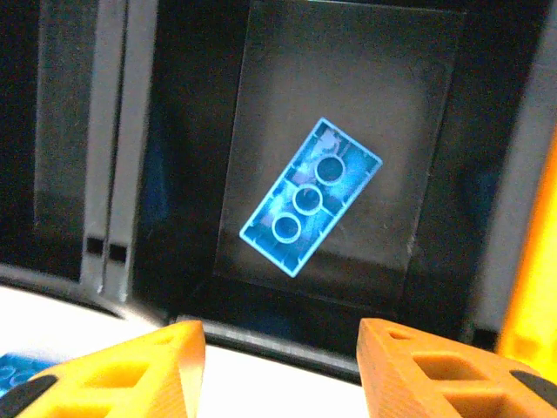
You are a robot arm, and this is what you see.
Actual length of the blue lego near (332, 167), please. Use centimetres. Maybe 6.3 cm.
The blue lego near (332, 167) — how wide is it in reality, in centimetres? Somewhere near 3.2 cm.
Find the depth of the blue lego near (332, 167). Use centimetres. The camera is 14.8 cm from the blue lego near (332, 167).
